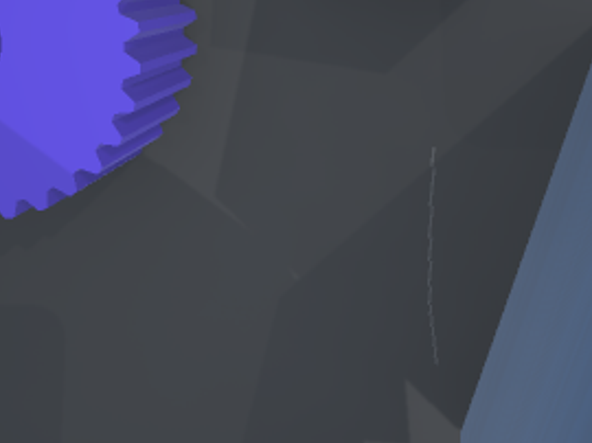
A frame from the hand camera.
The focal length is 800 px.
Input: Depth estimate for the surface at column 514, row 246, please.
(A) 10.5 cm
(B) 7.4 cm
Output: A
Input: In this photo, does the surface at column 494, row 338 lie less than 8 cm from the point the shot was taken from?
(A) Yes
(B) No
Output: B
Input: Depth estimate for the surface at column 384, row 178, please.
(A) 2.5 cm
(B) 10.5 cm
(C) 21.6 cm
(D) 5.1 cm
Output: B
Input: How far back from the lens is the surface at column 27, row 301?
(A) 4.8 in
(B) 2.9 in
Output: A
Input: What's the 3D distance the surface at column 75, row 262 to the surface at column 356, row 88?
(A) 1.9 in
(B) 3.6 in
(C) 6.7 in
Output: A
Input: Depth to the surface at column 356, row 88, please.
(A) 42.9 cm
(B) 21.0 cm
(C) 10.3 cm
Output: C
